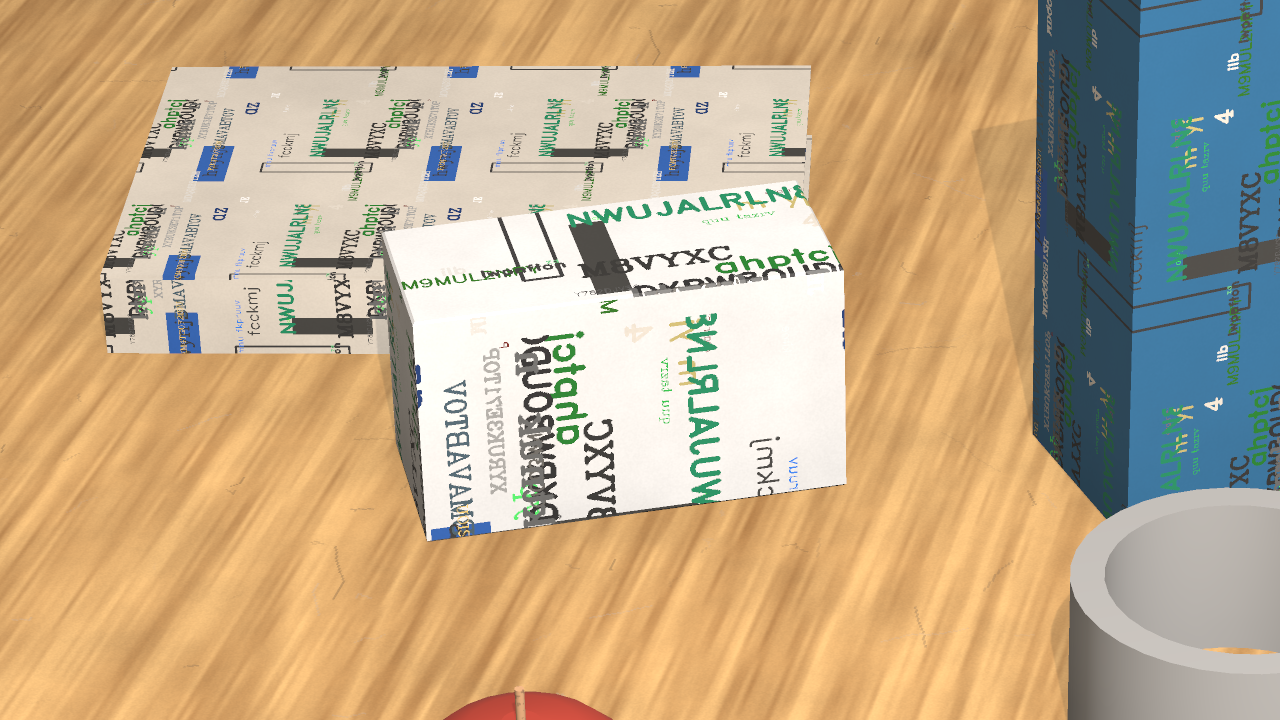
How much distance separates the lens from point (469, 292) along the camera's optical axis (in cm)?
132.2

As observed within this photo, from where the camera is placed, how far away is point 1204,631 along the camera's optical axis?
1278 millimetres

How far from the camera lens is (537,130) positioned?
151.9 cm

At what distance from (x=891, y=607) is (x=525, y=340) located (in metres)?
0.133

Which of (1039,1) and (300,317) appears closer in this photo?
(1039,1)

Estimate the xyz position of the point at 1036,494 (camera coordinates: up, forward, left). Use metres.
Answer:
(-0.041, 1.358, -0.121)

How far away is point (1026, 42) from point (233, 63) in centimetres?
29.1

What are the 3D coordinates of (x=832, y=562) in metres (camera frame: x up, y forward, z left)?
(-0.060, 1.328, -0.057)

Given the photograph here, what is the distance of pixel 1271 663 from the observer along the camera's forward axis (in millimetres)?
1188

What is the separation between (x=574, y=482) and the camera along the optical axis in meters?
1.345

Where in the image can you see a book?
(401, 148)

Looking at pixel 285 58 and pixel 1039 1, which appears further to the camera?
pixel 285 58

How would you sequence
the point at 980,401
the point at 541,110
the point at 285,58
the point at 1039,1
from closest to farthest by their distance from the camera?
1. the point at 1039,1
2. the point at 980,401
3. the point at 541,110
4. the point at 285,58

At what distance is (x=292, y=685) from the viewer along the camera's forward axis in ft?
4.200

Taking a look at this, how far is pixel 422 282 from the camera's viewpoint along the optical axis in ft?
4.358

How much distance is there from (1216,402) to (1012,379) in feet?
0.374

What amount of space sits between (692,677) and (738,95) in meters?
0.318

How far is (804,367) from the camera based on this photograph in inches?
52.82
